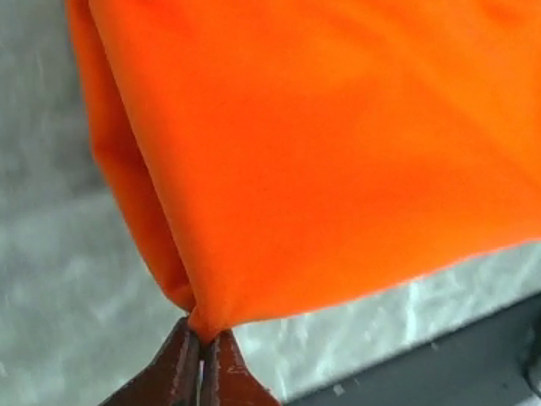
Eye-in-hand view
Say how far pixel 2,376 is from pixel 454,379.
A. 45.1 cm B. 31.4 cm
B.
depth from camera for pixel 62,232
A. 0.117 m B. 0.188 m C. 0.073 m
B.
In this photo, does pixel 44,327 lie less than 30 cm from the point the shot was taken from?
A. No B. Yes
B.
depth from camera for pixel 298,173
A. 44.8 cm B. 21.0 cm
B.
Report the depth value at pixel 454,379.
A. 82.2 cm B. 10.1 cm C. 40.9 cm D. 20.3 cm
C.
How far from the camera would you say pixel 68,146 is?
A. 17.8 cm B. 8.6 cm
A.
